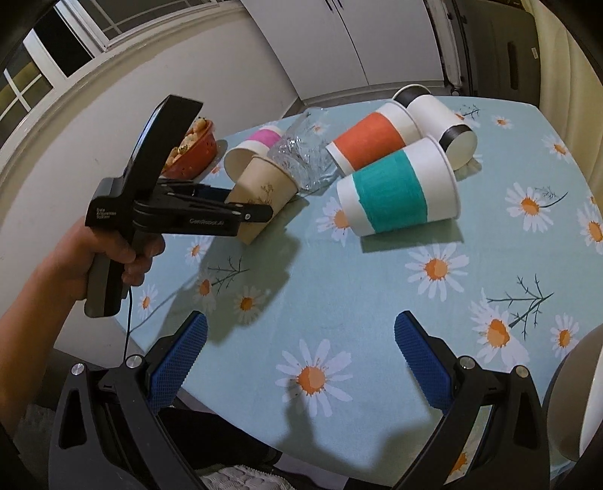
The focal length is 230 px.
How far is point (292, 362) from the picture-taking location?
0.582 feet

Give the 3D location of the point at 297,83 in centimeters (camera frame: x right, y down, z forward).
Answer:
(-1.2, -114.6, 128.8)

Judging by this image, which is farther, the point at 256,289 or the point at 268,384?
the point at 256,289

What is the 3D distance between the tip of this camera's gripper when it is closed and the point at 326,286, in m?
0.077

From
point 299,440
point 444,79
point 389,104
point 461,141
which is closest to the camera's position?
point 299,440

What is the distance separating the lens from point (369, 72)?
1070 mm

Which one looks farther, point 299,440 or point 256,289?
point 256,289

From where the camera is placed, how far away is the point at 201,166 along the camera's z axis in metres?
0.455

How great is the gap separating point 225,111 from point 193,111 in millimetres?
1014

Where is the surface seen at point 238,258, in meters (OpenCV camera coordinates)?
(-0.072, 0.009, 0.270)

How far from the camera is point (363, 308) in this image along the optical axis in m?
0.177

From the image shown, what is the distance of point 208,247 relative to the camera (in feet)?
1.009

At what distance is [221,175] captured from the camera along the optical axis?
0.411 m

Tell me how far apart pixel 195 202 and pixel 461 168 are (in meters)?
0.269

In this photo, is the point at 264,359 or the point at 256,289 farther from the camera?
the point at 256,289

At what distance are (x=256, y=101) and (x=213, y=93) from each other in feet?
1.050

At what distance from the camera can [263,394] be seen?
6.70 inches

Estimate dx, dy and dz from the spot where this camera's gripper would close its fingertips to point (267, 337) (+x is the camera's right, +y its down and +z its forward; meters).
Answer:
(-0.030, 0.043, 0.070)

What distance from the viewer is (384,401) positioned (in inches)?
5.17

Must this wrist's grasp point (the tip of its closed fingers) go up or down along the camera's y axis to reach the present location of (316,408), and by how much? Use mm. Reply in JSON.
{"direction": "down", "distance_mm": 85}

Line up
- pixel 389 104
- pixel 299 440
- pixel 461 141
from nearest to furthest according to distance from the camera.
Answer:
pixel 299 440 → pixel 461 141 → pixel 389 104

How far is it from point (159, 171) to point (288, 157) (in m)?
0.136

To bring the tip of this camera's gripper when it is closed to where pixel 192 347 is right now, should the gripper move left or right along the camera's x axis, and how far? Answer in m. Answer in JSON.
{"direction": "left", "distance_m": 0.050}

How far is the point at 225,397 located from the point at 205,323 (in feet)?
0.424

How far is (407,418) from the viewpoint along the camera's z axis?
0.116 meters

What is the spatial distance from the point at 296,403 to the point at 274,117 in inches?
57.23

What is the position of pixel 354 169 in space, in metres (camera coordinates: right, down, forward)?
(0.054, -0.079, 0.212)
